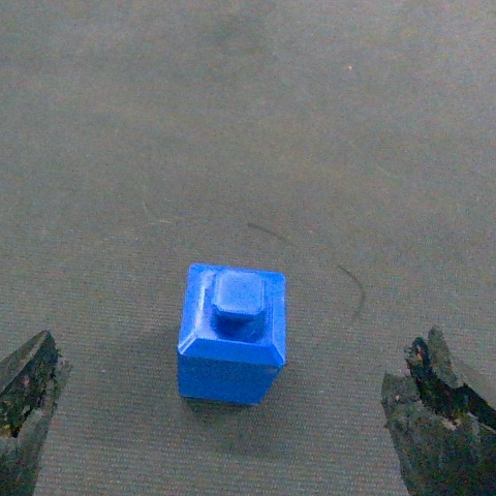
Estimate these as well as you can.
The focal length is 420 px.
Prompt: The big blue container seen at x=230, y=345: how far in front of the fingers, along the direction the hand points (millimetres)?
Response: 55 millimetres

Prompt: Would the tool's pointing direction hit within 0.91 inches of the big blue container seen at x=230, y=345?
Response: No

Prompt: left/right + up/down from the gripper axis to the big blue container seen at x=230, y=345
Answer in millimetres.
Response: Right: 4 millimetres / down: 48 millimetres

